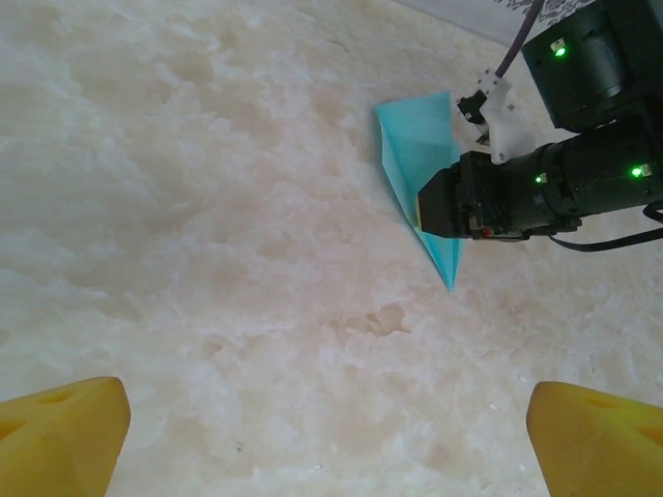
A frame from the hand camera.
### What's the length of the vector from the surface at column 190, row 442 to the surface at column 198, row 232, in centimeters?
Roughly 14.3 centimeters.

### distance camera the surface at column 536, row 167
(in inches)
Roughly 11.3 inches.

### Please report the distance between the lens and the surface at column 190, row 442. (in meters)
Roughly 0.251 meters.

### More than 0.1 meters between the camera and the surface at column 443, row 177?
Yes.

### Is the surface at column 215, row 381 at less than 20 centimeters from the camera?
No.

